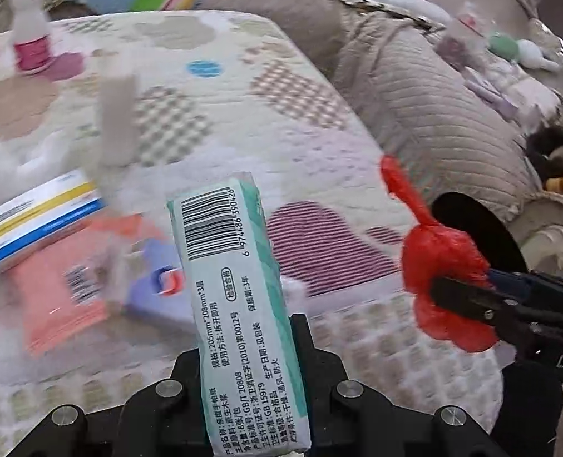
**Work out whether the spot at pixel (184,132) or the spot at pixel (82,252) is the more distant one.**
the spot at pixel (184,132)

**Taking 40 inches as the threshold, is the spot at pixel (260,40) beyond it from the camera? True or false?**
false

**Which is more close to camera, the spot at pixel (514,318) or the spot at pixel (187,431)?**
the spot at pixel (187,431)

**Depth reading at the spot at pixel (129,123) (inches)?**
9 inches

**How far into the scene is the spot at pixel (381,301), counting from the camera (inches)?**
10 inches

